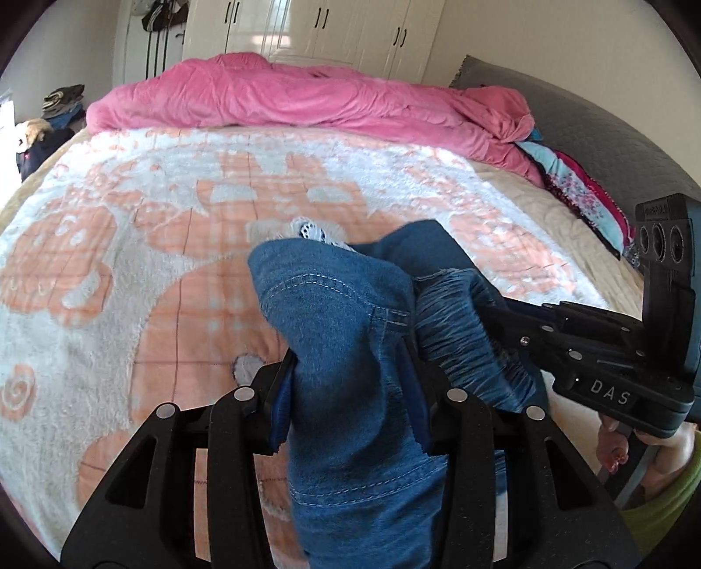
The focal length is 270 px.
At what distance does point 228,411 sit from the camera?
64 mm

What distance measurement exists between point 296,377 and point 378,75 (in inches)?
113.51

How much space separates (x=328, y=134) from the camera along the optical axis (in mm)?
575

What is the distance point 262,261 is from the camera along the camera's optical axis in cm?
14.4

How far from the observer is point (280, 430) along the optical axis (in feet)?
0.246

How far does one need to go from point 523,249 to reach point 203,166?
1.703ft

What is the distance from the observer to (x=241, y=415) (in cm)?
6.4

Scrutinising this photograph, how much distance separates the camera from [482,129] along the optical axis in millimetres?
812

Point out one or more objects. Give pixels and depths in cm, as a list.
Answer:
- blanket (132, 245): 20.6 cm
- pants (346, 350): 11.5 cm
- pink duvet (307, 96): 57.2 cm

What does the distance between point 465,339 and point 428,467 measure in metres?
0.066

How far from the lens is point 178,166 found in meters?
0.334

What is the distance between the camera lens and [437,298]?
0.466 ft

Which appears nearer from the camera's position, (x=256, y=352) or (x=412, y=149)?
(x=256, y=352)

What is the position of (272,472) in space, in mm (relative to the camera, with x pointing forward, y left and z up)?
(116, 43, -107)

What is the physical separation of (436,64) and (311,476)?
318.5 cm

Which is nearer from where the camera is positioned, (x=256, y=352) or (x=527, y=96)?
(x=256, y=352)

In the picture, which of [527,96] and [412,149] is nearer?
[412,149]

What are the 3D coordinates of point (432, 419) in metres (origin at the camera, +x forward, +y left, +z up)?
(0.069, -0.024, -0.041)
